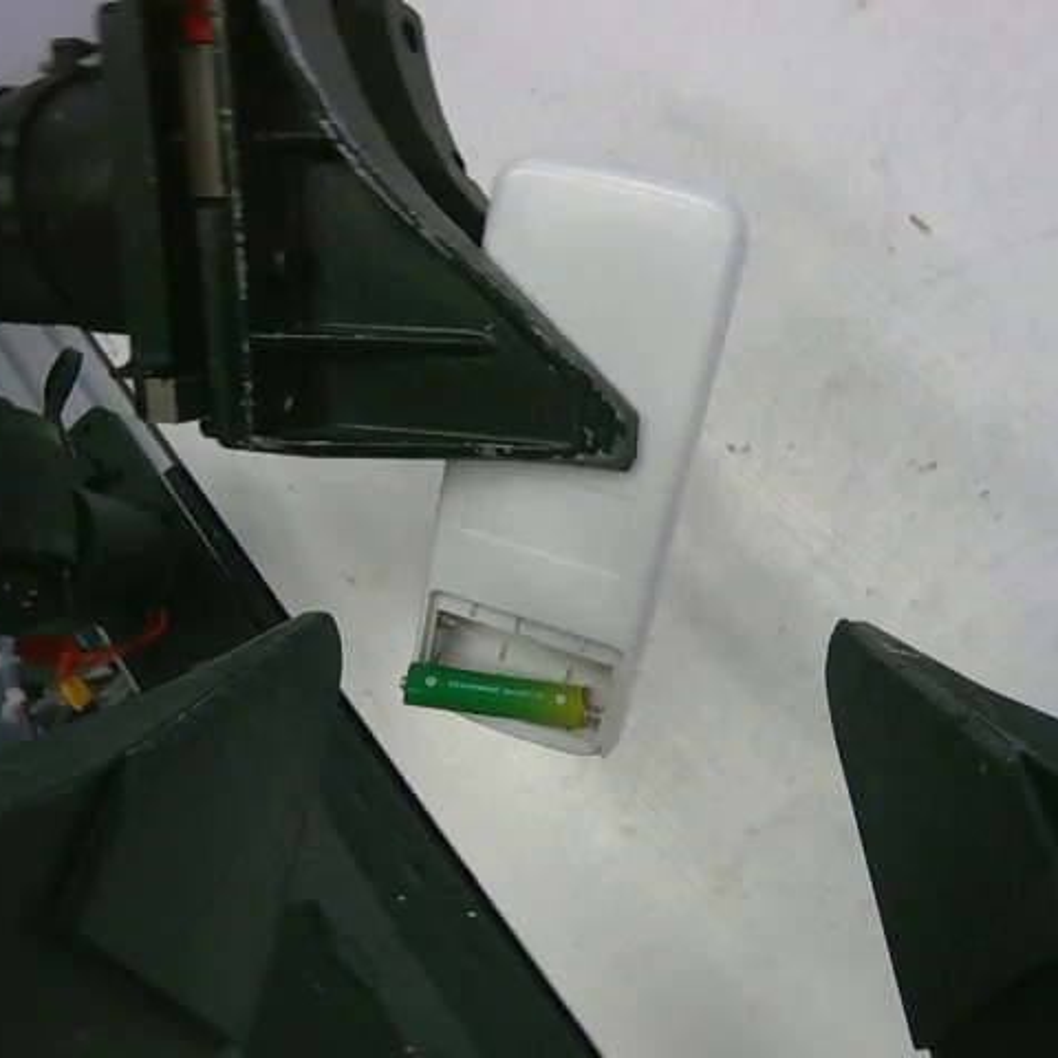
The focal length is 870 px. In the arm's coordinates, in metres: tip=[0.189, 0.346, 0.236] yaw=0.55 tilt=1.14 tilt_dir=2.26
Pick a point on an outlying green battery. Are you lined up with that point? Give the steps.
Outlying green battery: at (545, 704)
Spot straight below the gripper: (642, 662)
Gap right in the image ≈ -0.024 m
Gap up in the image ≈ -0.009 m
Image right, in the arm's axes = (cos(yaw), sin(yaw)) = (cos(0.55), sin(0.55)) = (0.853, 0.523)
Image up, in the arm's axes = (-sin(yaw), cos(yaw)) = (-0.523, 0.853)
Move = gap right × image right + gap up × image up = -0.024 × (0.853, 0.523) + (-0.009) × (-0.523, 0.853) = (-0.016, -0.020) m
New position = tip + move = (0.189, 0.346) + (-0.016, -0.020) = (0.173, 0.326) m
Distance to move = √((-0.016)² + (-0.020)²) = 0.026 m
Lined up (within 0.02 m)? 0.026 ≥ 0.02, so no
